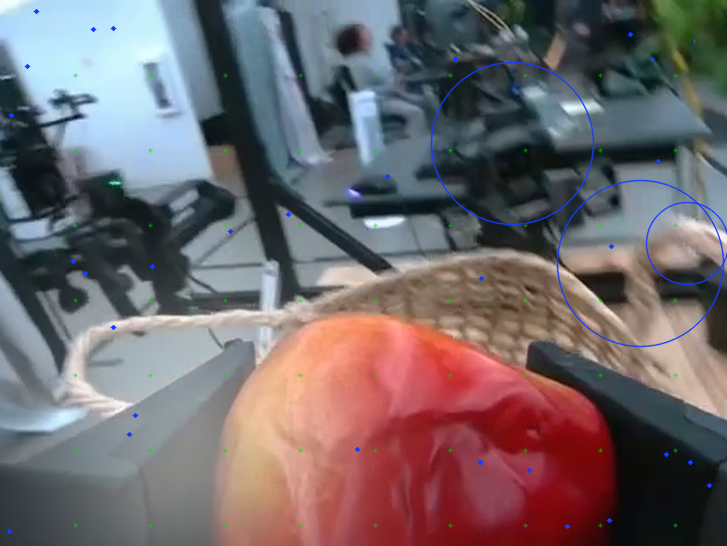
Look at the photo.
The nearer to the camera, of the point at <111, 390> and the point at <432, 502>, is the point at <432, 502>.
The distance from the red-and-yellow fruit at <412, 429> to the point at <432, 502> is 0.009 m.
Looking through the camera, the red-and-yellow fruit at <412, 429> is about 0.067 m away.
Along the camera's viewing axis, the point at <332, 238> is 0.754 m out.
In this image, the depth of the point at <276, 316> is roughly 0.370 m.
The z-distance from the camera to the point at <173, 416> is 0.069 m.
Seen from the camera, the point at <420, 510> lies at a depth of 0.064 m.
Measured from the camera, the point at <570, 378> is 0.090 m away.
